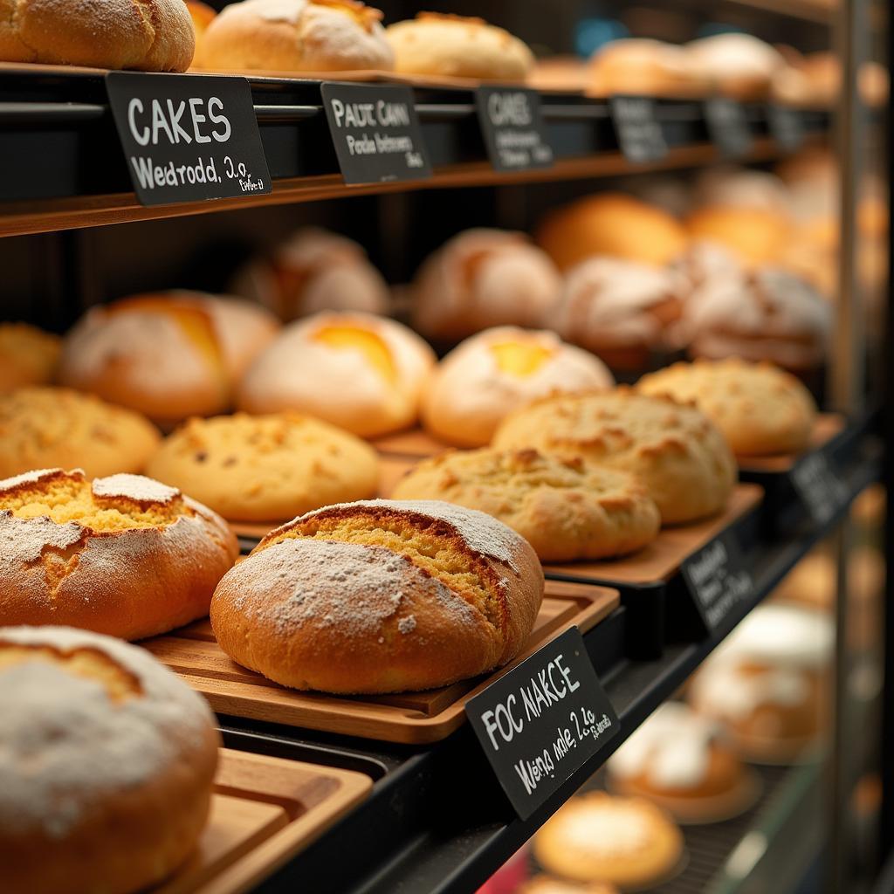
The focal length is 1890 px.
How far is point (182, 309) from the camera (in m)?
1.48
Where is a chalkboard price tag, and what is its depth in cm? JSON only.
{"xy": [543, 721], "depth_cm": 95.0}
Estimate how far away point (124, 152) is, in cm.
84.7
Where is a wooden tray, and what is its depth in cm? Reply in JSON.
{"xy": [364, 710], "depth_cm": 91.3}
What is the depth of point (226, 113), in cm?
92.4
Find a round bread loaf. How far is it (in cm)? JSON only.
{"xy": [380, 599], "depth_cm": 91.5}
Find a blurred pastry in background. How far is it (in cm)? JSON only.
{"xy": [341, 373], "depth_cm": 146.3}
